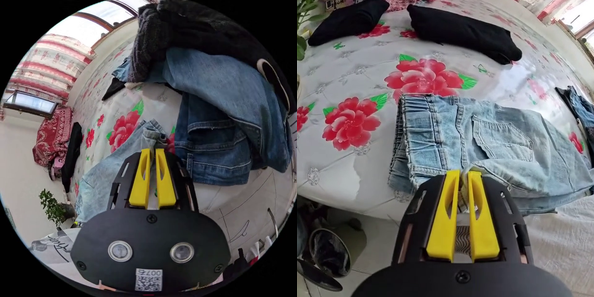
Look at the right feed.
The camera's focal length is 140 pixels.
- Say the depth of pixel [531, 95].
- Around 47.0 centimetres
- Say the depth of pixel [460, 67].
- Around 38.0 centimetres
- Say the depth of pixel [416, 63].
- Around 33.7 centimetres
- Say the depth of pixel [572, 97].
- Around 65.3 centimetres
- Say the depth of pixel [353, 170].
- Around 20.8 centimetres
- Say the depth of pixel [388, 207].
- Around 20.6 centimetres
